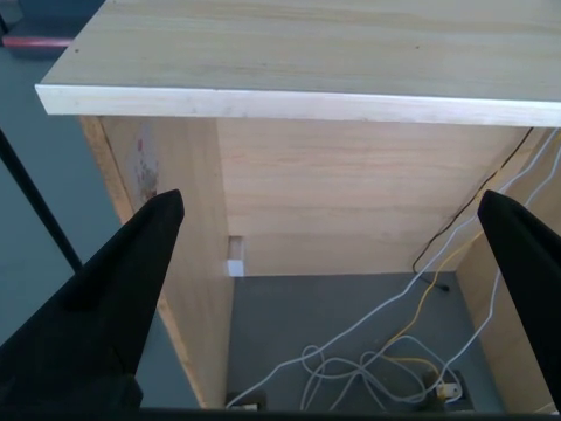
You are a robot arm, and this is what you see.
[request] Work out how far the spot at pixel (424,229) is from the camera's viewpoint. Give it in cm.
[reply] 107.4 centimetres
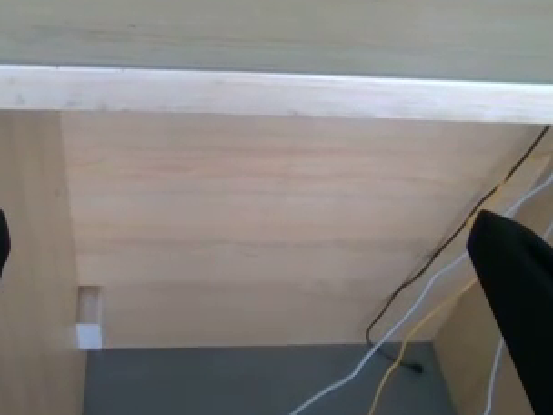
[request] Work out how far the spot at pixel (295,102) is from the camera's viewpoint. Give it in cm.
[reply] 21.0 centimetres
